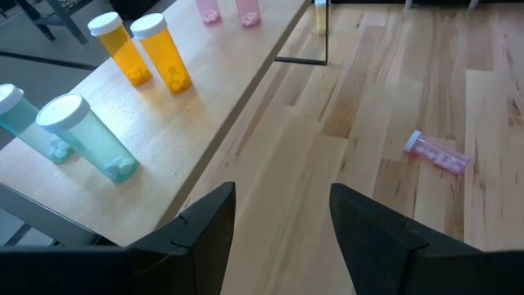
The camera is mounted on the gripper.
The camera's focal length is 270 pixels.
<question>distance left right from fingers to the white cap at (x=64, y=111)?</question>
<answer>left 124 mm</answer>
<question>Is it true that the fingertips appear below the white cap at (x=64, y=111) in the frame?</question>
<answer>yes</answer>
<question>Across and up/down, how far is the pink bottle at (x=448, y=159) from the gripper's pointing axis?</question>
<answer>right 198 mm and down 56 mm</answer>
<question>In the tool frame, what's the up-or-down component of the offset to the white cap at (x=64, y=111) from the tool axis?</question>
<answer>up 24 mm</answer>
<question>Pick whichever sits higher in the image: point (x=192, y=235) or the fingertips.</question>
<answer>the fingertips</answer>
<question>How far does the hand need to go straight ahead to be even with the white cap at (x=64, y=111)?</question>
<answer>51 mm</answer>
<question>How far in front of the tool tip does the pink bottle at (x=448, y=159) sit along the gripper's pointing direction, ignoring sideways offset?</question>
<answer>180 mm</answer>
